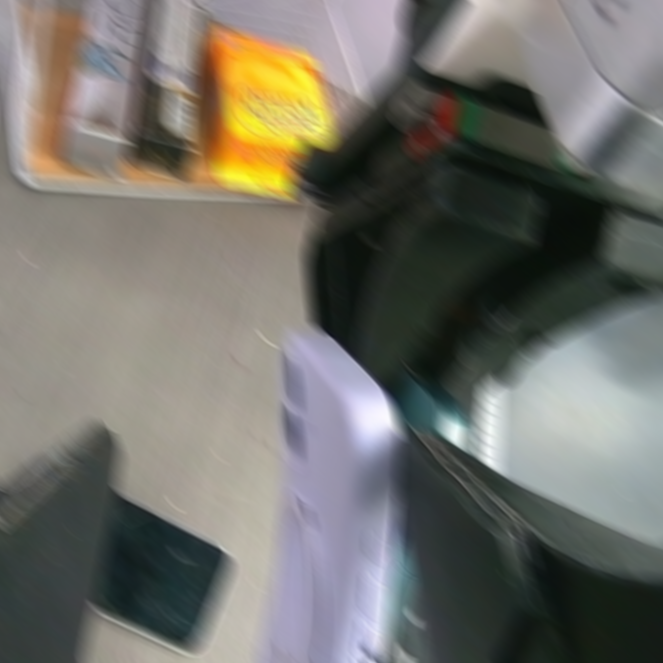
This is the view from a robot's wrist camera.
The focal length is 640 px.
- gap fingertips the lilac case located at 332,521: 3 cm
